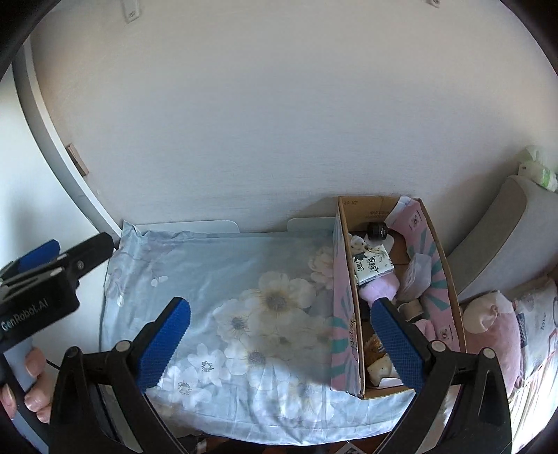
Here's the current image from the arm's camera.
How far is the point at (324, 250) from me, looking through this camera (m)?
0.393
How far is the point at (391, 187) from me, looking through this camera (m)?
0.326
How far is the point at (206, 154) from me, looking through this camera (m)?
0.294
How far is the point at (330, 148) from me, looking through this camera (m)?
0.281
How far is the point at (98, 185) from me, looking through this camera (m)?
0.324
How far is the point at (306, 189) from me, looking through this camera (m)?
0.345
